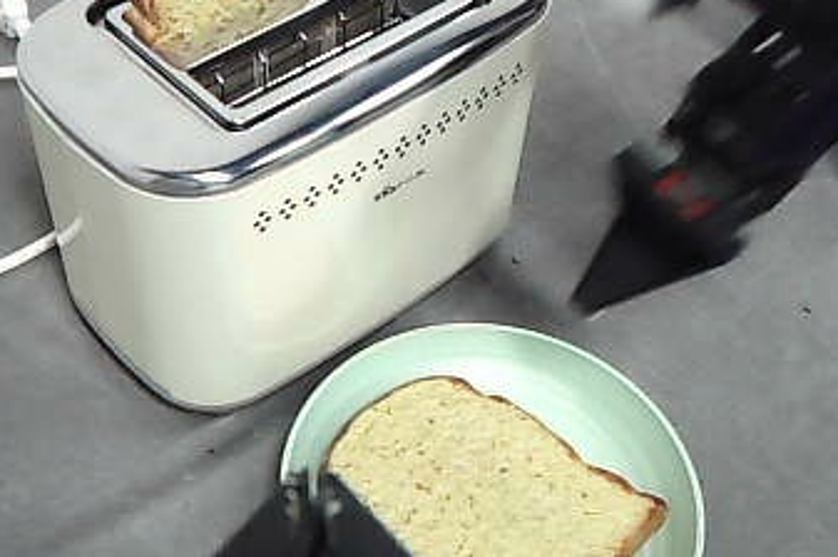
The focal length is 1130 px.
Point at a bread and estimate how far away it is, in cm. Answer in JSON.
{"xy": [523, 528], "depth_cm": 52.2}
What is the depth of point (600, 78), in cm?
77.7
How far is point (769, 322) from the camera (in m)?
0.63
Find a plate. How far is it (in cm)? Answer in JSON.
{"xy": [545, 374], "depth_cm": 58.2}
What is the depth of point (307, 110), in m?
0.48
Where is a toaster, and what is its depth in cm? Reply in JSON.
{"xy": [257, 200], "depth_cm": 47.3}
